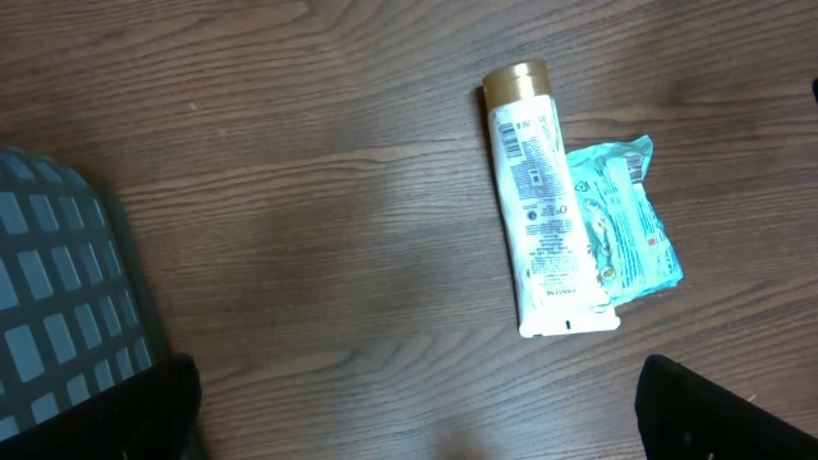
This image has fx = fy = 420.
Input: Depth to the gold cap, please. Give it in cm.
Output: 29.4 centimetres
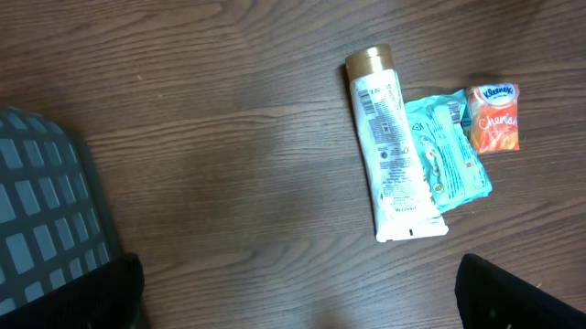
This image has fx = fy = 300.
Input: Depth to the orange sachet, please. Give it in cm.
Output: 31.2 centimetres
